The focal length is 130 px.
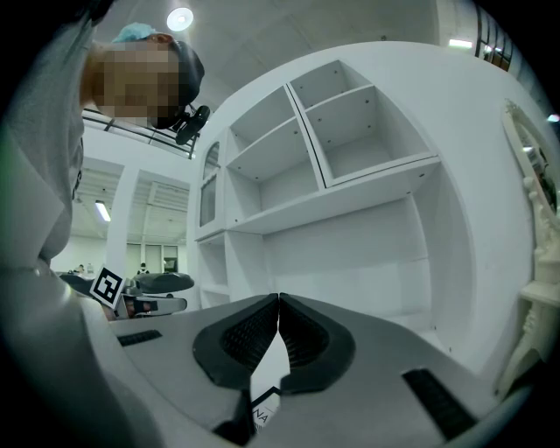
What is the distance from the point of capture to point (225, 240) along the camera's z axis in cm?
50.9

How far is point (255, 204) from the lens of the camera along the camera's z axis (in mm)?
701

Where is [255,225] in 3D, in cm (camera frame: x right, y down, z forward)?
(-9.7, -0.8, 50.2)

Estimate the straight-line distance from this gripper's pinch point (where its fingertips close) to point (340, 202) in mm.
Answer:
349

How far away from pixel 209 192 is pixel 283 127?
47.2cm

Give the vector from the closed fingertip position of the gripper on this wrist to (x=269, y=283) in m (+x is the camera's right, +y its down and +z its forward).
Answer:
(-0.060, 0.255, 0.581)

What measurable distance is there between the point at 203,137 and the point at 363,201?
2.510 m

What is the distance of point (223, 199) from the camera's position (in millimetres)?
532

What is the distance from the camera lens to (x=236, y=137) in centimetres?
68.9

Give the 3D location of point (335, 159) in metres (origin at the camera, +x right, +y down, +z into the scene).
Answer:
(0.244, -0.304, 0.534)

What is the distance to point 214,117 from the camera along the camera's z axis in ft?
5.489

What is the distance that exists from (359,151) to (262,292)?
775mm

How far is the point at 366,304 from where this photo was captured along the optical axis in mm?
415

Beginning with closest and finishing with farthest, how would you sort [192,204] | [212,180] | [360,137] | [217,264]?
[360,137]
[212,180]
[217,264]
[192,204]

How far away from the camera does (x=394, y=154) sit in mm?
367

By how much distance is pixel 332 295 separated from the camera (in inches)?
19.57

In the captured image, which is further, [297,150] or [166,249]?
[166,249]

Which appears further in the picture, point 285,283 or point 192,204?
point 192,204

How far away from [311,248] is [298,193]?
0.265 meters

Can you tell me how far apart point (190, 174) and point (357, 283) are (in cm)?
232.9

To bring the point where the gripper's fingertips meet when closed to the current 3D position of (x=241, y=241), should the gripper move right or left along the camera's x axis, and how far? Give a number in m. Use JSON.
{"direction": "left", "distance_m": 0.166}

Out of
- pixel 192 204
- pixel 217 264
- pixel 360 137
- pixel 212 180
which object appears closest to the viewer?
pixel 360 137

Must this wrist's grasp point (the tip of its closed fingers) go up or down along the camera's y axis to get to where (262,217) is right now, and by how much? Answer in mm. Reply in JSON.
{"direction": "up", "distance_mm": 85}

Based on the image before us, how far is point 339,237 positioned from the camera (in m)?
0.517

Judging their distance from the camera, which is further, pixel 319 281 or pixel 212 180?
pixel 212 180

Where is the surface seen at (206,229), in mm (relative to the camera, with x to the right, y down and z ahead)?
(-350, 11, 576)

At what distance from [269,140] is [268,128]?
33.5cm
